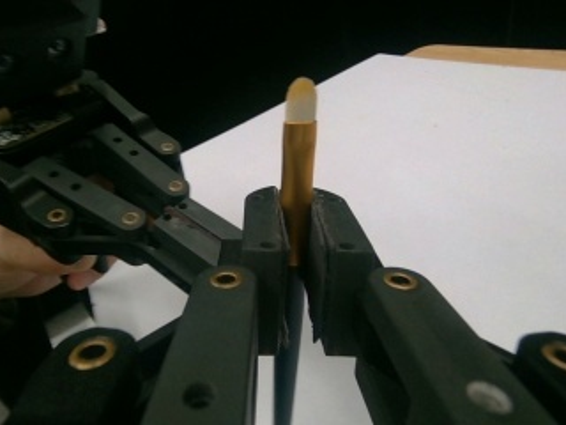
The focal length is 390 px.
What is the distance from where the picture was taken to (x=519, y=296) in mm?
213

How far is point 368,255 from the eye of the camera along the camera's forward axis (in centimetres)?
7.5

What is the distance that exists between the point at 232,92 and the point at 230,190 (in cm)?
90.4

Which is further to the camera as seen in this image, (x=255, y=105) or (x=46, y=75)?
(x=255, y=105)

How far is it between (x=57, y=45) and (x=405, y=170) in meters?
0.27

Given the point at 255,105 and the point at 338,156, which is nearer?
the point at 338,156

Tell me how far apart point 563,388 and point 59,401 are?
63mm

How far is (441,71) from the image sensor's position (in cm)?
48.3

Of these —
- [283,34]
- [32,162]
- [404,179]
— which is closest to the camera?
[32,162]

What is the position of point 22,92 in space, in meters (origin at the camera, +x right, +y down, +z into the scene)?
(-0.098, -0.045, 0.138)

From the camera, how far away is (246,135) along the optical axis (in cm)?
49.0

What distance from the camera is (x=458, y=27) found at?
4.514ft

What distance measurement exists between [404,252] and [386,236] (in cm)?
2.0

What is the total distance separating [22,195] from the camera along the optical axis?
0.12 metres

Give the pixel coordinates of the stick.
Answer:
[298,140]

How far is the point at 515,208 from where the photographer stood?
268 mm

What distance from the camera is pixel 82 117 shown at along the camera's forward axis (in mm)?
149

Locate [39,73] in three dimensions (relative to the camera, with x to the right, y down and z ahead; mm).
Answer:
(-93, -53, 141)
